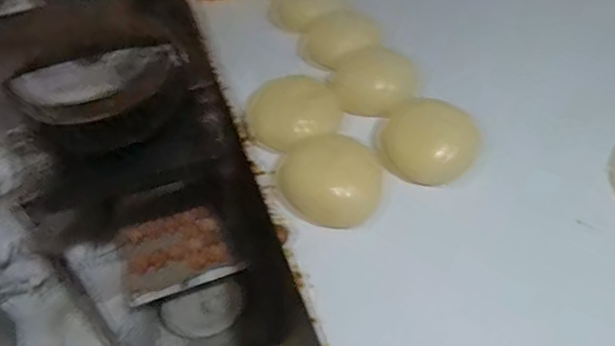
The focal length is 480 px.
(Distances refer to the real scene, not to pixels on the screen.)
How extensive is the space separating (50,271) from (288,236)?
93.2 cm

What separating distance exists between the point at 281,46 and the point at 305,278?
25.32 inches

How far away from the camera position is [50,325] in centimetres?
130.9

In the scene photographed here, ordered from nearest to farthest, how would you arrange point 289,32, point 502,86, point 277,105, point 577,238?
point 577,238 < point 277,105 < point 289,32 < point 502,86

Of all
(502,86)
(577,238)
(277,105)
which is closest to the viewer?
(577,238)

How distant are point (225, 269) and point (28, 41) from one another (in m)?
0.681

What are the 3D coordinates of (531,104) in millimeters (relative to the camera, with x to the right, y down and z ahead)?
(655, -199, 1403)

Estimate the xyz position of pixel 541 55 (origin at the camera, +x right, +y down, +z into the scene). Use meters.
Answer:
(0.674, -0.340, 1.387)

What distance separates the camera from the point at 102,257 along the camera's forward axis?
1341 mm

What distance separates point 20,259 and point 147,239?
34.1 cm

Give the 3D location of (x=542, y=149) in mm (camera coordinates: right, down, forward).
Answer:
(397, -40, 812)

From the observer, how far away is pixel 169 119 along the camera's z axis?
3.476 ft

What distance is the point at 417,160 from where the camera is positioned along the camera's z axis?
809mm

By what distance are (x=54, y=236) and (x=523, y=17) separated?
4.595 ft

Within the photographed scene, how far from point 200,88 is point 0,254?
2.389 ft

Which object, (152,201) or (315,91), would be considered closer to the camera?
(315,91)

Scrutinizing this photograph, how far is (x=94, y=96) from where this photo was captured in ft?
3.030

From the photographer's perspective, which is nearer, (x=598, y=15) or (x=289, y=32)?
(x=289, y=32)

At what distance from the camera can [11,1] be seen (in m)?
0.897

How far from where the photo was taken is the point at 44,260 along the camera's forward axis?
1.324 meters

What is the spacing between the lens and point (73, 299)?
1328 millimetres

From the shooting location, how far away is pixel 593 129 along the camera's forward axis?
4.412 feet

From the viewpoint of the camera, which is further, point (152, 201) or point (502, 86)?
point (502, 86)
